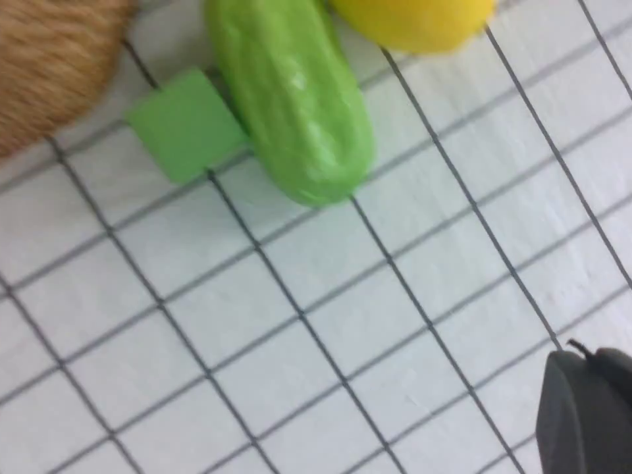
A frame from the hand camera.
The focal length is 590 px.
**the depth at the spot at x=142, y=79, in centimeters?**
26.9cm

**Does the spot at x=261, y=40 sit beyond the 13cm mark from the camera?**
Yes

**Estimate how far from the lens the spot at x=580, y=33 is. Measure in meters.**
0.290m

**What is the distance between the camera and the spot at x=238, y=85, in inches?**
9.3in

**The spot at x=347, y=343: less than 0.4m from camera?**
Yes

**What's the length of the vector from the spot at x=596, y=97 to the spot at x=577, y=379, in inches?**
9.2in

